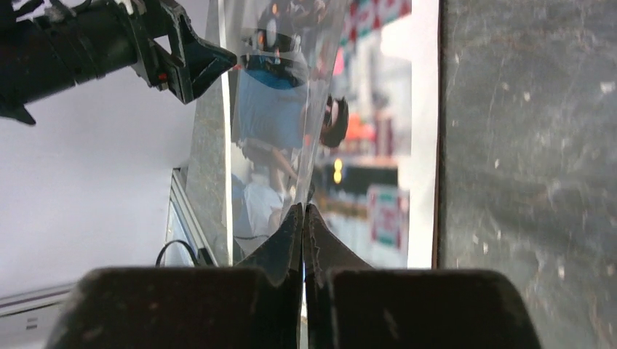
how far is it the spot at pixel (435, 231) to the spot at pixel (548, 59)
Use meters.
0.098

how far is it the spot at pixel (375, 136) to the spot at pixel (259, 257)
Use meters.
0.144

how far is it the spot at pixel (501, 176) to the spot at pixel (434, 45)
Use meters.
0.078

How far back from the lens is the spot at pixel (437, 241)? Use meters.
0.179

